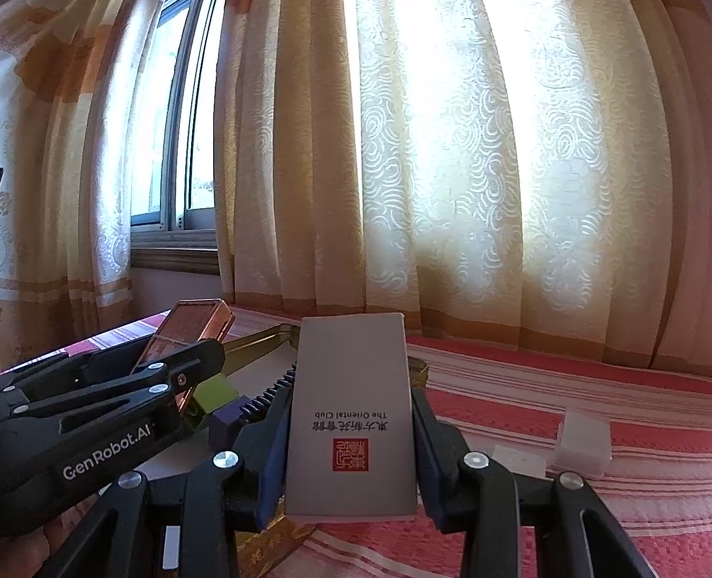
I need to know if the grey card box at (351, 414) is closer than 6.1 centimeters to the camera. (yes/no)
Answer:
No.
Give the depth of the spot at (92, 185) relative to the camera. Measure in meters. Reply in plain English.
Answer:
The spot at (92, 185) lies at roughly 0.673 meters from the camera.
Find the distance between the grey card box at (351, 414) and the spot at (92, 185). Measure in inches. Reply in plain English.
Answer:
Measured in 3D, the distance from the grey card box at (351, 414) to the spot at (92, 185) is 39.1 inches.
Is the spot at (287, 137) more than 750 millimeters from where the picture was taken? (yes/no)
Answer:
No.
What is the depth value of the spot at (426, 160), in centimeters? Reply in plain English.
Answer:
The distance from the camera to the spot at (426, 160) is 49.9 centimeters.
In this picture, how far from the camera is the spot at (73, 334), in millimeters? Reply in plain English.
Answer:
Looking through the camera, the spot at (73, 334) is about 841 millimeters away.
